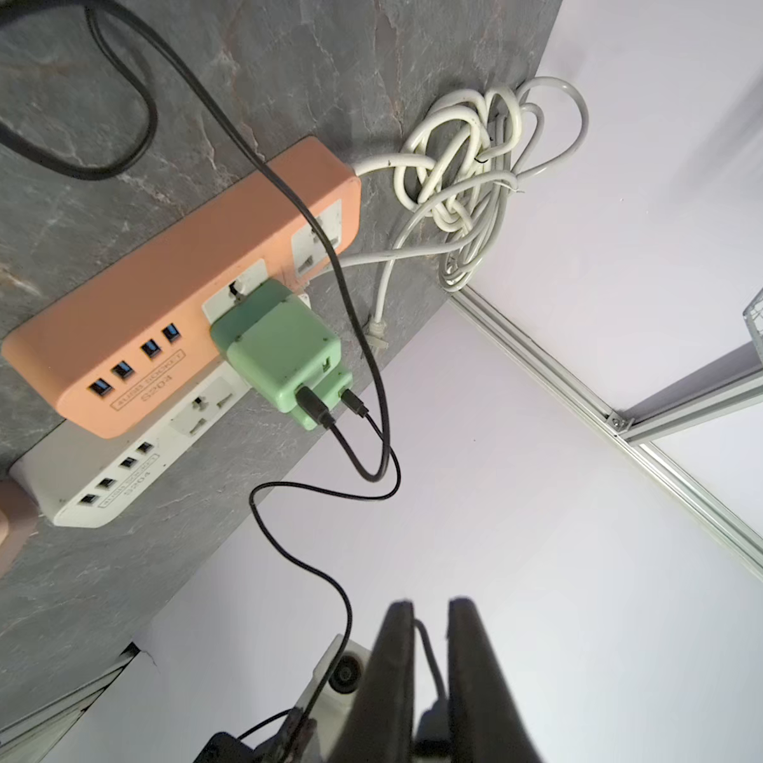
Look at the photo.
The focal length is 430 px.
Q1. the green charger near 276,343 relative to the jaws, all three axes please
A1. 65 millimeters left, 13 millimeters up, 117 millimeters forward.

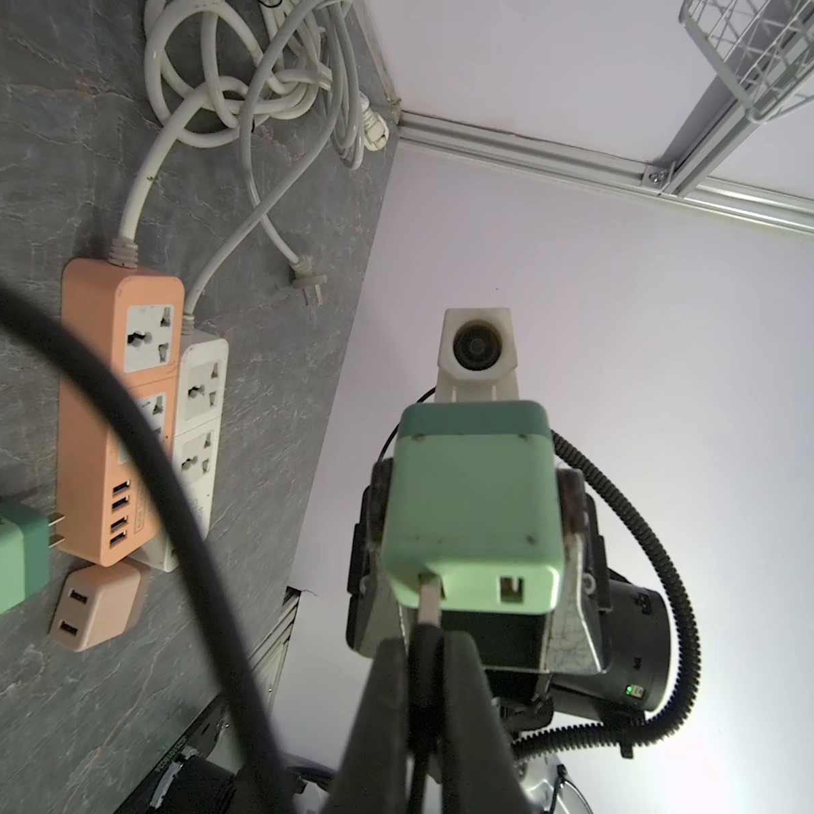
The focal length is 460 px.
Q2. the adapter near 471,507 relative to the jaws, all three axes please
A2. 12 millimeters right, 28 millimeters up, 12 millimeters forward.

